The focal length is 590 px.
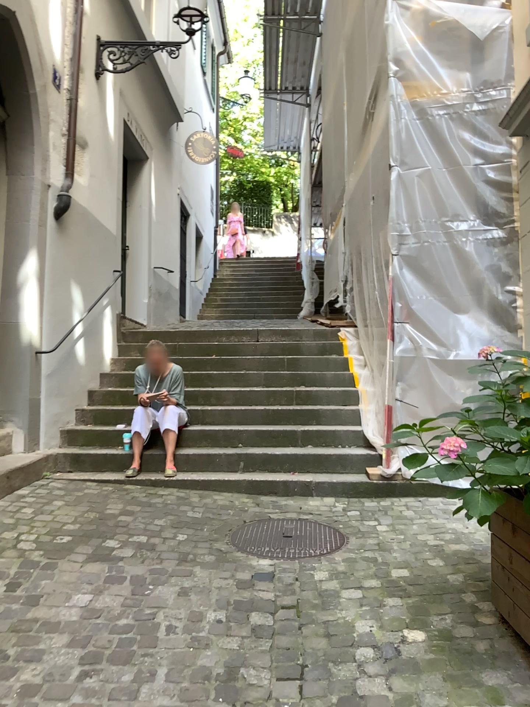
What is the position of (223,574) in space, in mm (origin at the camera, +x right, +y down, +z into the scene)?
(-209, 1097, 2912)

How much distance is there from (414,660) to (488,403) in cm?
96

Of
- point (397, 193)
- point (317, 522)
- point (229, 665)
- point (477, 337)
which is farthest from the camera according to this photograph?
point (397, 193)

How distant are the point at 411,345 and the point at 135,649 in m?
3.02

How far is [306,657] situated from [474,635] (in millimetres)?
646

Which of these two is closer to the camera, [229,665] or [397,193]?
[229,665]

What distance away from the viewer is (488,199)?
14.5ft

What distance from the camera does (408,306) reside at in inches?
179

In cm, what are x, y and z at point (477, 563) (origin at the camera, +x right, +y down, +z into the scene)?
(104, 105, 292)

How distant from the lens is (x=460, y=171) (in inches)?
179

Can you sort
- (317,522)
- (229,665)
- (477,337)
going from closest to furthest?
(229,665) < (317,522) < (477,337)

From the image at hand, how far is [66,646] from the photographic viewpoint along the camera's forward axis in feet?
7.41

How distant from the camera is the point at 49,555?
9.93 feet

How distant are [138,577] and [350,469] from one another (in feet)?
7.99

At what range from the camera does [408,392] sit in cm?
450

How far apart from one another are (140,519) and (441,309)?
104 inches

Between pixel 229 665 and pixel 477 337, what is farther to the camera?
pixel 477 337

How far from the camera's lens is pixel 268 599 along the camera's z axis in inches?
104

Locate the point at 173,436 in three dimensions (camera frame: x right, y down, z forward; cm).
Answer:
(-75, 69, 482)

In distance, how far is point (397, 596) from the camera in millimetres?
2611

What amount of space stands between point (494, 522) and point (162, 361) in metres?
3.06

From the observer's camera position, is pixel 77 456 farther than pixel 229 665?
Yes

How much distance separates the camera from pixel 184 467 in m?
4.86
